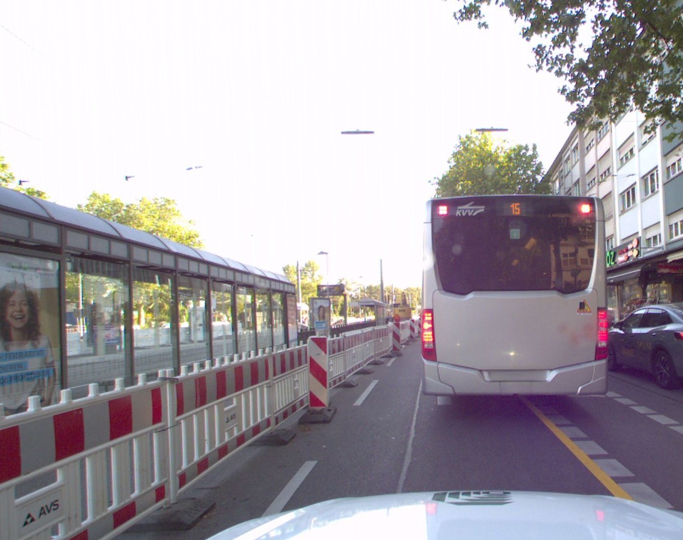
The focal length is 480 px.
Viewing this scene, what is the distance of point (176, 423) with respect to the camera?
406cm

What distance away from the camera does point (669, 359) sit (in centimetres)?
751

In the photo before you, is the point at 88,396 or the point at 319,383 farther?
the point at 319,383

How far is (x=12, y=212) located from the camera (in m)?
6.28

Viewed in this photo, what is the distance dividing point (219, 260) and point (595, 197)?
887 centimetres

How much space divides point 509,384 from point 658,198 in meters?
21.0

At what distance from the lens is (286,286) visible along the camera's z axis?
16.9 meters

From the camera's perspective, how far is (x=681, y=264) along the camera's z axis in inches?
686

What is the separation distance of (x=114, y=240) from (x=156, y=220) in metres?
66.5

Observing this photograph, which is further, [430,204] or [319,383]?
[319,383]

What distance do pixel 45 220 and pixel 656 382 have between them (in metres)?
9.89

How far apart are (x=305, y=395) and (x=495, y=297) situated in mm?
3172

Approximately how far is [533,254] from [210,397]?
13.4ft

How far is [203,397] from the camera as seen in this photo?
4.52 metres

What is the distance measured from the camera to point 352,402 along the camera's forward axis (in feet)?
26.5

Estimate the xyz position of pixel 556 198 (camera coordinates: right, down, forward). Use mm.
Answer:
(2898, -973, 6102)

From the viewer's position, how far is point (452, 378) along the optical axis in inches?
241

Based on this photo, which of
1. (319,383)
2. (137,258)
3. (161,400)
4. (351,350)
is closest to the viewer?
(161,400)

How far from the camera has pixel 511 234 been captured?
608 centimetres

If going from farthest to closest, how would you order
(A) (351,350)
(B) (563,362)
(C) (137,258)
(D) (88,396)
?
(A) (351,350) > (C) (137,258) > (B) (563,362) > (D) (88,396)

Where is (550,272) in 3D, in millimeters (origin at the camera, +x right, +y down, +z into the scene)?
(2735, 12, 5892)

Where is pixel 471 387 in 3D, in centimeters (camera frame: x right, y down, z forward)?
(173, 153, 608)

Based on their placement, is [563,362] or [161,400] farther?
[563,362]
